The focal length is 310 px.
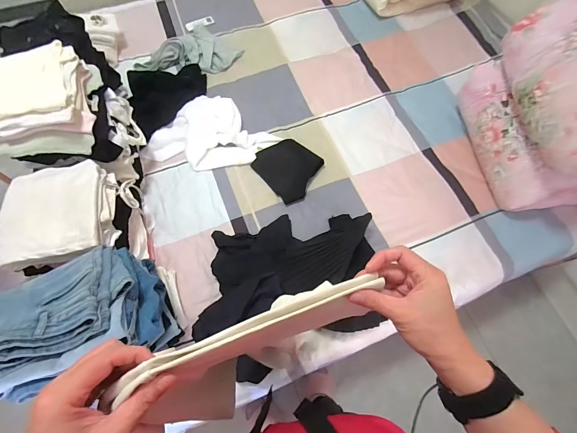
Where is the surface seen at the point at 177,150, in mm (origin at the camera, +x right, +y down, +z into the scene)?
(-424, -252, 1169)

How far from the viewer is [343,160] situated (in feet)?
3.810

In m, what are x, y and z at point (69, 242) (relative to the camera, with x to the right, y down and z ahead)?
(-0.540, 0.065, 0.756)

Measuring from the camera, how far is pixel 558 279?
4.184 feet

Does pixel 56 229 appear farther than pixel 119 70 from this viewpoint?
No

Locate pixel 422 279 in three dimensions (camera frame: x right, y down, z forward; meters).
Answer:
(0.134, 0.063, 0.307)

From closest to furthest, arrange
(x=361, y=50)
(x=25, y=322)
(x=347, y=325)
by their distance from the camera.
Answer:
(x=25, y=322)
(x=347, y=325)
(x=361, y=50)

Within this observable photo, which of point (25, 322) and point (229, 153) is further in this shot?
point (229, 153)

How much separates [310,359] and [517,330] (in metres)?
1.161

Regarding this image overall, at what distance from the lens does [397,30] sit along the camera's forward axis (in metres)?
1.506

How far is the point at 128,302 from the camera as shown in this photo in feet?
2.132

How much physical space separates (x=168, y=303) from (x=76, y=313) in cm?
34.6

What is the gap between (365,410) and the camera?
1.204 meters

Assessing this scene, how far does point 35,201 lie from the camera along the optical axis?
777mm

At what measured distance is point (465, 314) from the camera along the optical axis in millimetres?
1318

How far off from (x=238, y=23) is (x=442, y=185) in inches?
58.75

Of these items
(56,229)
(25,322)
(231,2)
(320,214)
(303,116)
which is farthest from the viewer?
(231,2)

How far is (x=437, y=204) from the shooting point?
1095 millimetres

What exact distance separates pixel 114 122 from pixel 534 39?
1295 millimetres

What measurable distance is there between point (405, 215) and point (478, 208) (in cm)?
29.9

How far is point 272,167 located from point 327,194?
230mm

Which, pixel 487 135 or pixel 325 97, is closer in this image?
pixel 487 135

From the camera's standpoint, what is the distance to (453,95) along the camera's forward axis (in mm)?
1304
